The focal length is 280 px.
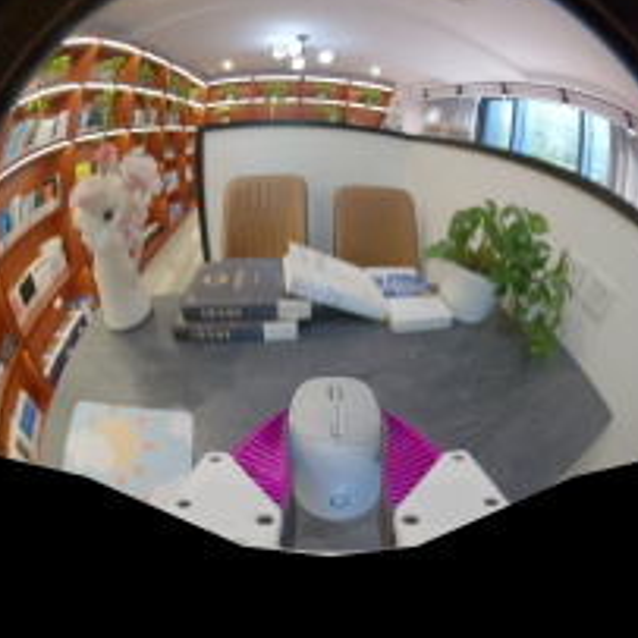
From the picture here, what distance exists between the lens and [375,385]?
42.7 cm

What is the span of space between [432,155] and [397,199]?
0.322 m

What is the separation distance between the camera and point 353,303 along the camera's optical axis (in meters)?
0.517

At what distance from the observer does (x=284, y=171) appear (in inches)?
50.25

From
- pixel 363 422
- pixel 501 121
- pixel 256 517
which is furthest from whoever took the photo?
pixel 501 121

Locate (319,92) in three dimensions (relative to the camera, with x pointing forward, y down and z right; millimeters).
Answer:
(3347, -3682, -49)

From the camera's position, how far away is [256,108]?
339.4 centimetres

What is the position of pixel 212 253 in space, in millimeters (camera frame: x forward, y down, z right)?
(1483, -377, -624)

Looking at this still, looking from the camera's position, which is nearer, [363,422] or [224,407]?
[363,422]

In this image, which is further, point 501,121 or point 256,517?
point 501,121

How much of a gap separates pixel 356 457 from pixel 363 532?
0.726ft

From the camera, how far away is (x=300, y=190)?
1223 millimetres

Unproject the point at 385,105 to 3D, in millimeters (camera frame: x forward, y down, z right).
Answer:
(3534, -3644, 1091)

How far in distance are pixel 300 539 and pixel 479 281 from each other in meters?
0.536

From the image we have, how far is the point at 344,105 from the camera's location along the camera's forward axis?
3522 millimetres

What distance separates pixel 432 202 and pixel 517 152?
60.6cm

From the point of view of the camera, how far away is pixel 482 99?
2.226 metres

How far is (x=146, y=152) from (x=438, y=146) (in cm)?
281.2

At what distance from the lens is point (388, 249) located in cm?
117.2

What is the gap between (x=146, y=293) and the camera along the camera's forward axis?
524 millimetres

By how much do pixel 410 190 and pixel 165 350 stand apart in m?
1.422

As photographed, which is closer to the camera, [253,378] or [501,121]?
[253,378]

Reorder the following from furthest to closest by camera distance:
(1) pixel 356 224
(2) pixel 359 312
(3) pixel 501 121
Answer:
(3) pixel 501 121 > (1) pixel 356 224 > (2) pixel 359 312
